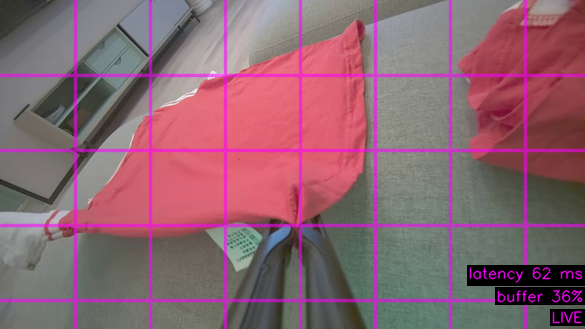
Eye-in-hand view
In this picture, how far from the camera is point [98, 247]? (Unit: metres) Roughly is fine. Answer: About 0.29 m
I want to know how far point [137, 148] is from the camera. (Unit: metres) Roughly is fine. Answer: About 0.37 m
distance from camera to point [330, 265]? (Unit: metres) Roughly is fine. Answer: About 0.07 m
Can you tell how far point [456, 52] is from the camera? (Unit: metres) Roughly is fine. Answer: About 0.19 m
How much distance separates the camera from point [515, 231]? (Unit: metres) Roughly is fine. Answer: About 0.11 m
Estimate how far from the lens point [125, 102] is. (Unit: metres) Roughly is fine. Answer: About 2.01 m
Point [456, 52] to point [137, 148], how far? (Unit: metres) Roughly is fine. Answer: About 0.45 m
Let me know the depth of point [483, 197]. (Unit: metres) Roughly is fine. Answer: About 0.13 m
